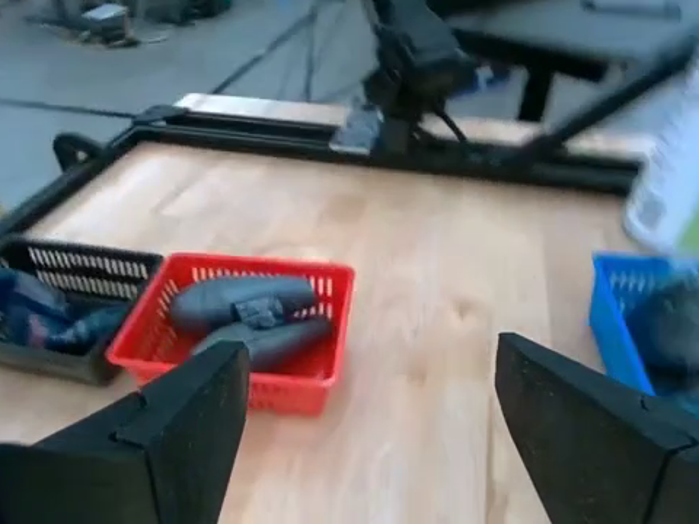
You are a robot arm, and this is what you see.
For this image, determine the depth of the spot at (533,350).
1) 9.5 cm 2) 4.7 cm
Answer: 1) 9.5 cm
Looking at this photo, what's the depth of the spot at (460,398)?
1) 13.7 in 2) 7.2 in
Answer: 1) 13.7 in
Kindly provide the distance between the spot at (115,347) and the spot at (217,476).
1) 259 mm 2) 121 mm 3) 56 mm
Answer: 1) 259 mm
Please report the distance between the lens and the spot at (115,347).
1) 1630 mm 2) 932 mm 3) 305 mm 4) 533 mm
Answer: 3) 305 mm
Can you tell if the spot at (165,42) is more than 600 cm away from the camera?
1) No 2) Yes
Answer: 1) No
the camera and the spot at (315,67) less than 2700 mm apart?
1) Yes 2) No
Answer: 2) No
